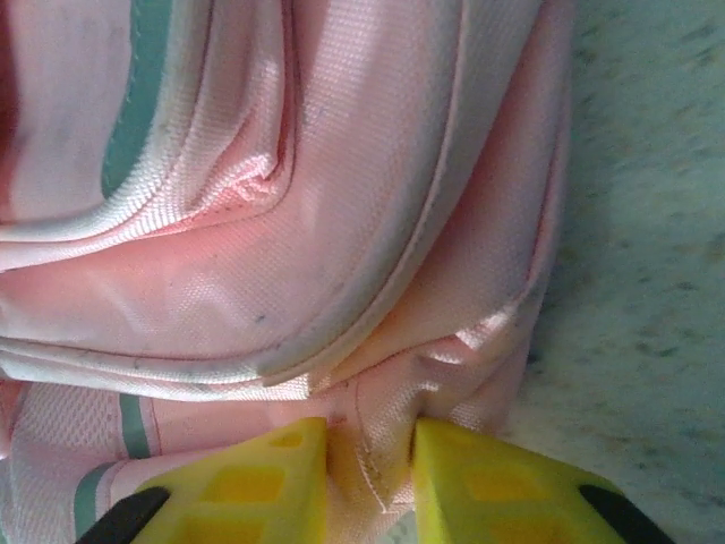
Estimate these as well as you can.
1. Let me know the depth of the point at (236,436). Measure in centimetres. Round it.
approximately 11 centimeters
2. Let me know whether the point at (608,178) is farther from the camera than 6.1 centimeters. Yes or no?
yes
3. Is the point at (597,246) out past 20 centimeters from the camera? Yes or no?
no
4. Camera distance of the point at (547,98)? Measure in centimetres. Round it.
approximately 8 centimeters
